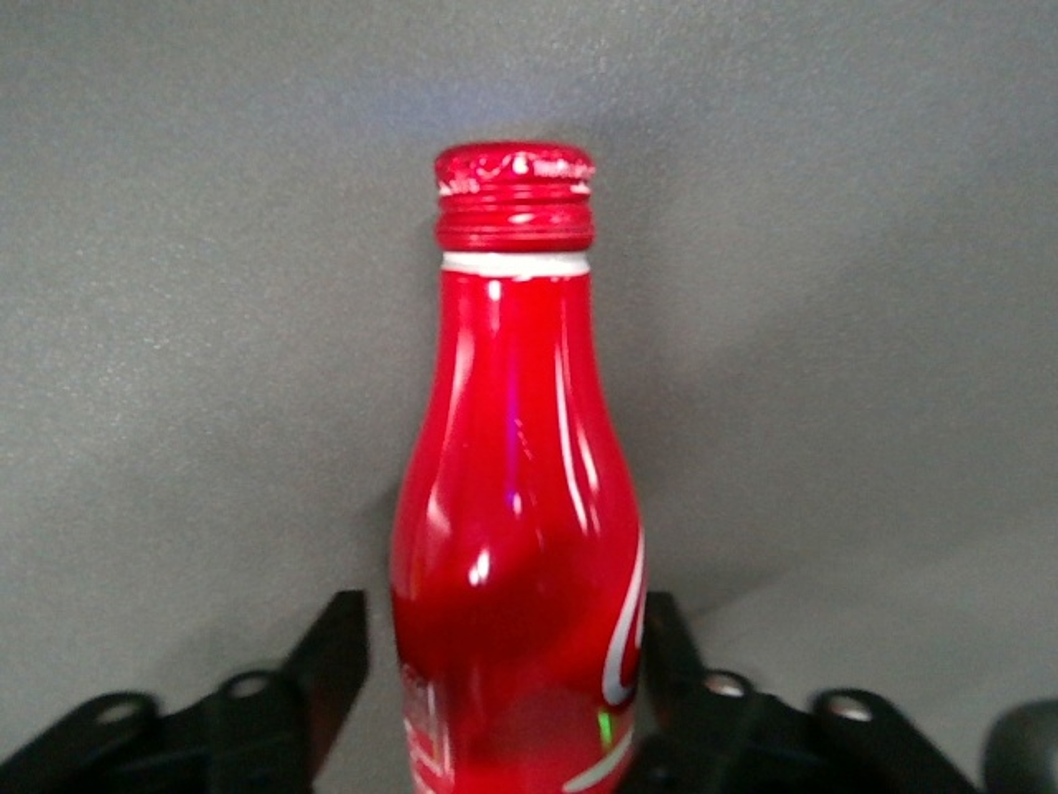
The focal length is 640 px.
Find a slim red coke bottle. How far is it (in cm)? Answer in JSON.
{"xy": [516, 569], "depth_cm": 11.4}
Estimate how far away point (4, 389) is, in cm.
14.1
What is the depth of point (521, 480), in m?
0.114
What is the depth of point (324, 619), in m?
0.131
